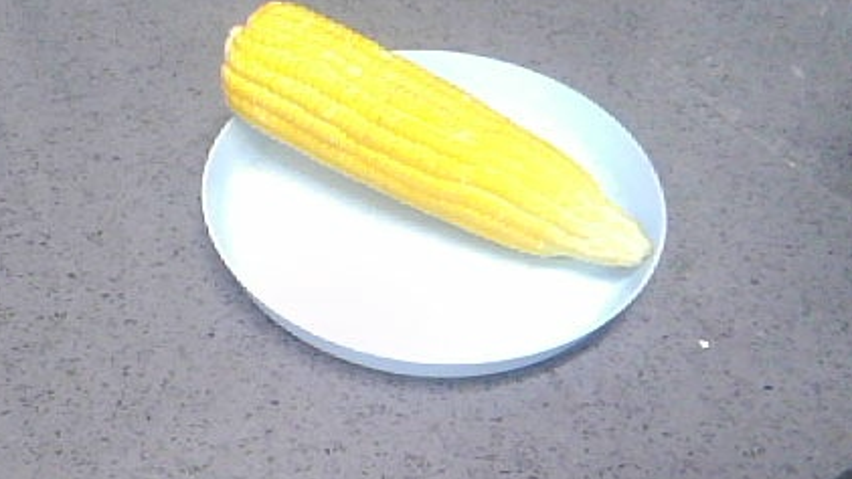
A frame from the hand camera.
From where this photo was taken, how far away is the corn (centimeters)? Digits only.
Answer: 38.1
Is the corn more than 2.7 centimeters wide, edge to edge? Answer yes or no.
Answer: yes
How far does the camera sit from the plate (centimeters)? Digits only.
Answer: 38.1
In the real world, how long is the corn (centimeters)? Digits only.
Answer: 18.3
